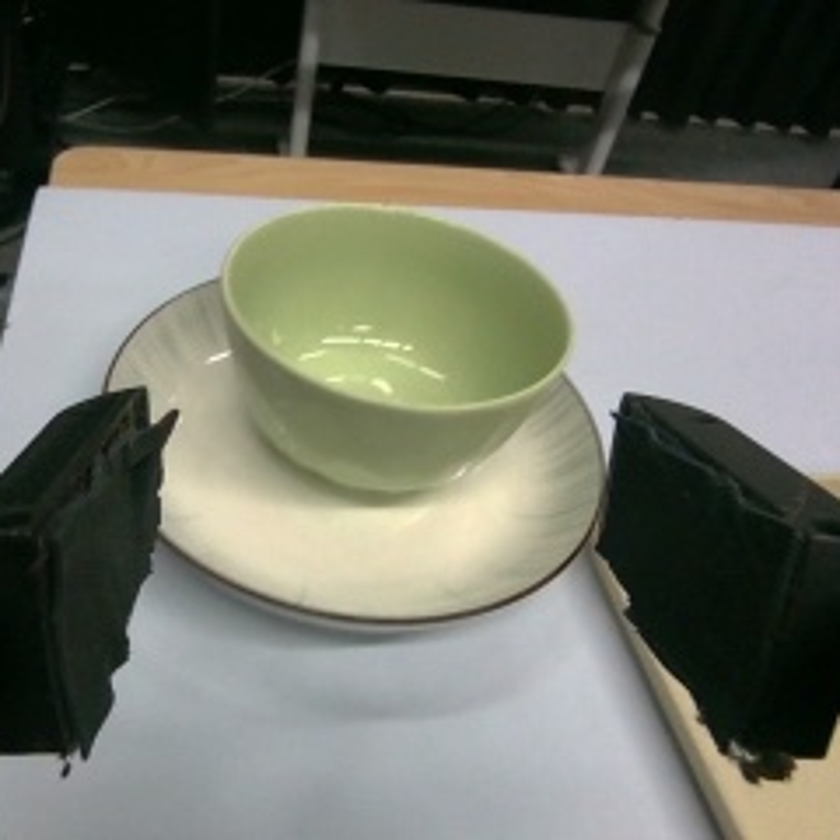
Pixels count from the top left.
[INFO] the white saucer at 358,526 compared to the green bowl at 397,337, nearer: white saucer
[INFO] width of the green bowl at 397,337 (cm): 11
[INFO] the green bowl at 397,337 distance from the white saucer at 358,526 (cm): 9
